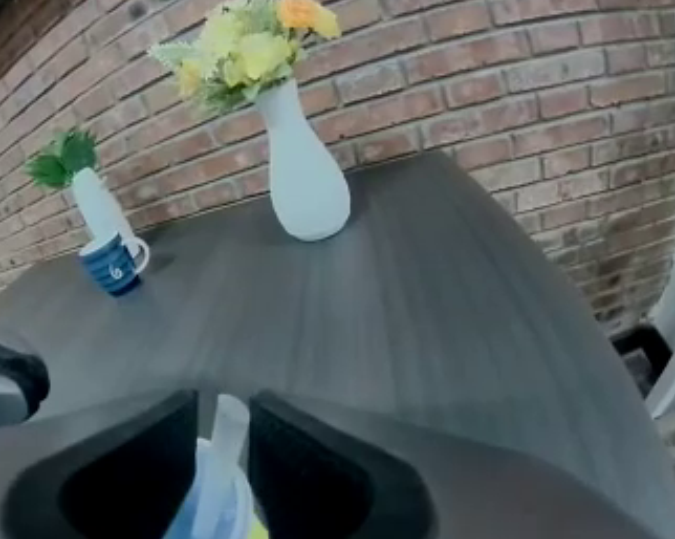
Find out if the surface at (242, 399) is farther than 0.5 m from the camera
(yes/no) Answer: No
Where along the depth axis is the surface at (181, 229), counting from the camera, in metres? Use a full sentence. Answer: In camera coordinates, the surface at (181, 229) has a depth of 0.60 m.
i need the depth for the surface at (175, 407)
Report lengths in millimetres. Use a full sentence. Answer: Looking through the camera, the surface at (175, 407) is about 86 mm away.
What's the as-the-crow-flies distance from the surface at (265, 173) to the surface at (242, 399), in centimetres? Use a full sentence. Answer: The actual distance between the surface at (265, 173) and the surface at (242, 399) is close to 48 cm.
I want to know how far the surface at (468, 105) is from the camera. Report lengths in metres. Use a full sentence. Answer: In camera coordinates, the surface at (468, 105) has a depth of 0.56 m.
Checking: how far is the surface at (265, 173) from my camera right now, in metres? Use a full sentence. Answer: The surface at (265, 173) appears at a camera distance of 0.61 m.
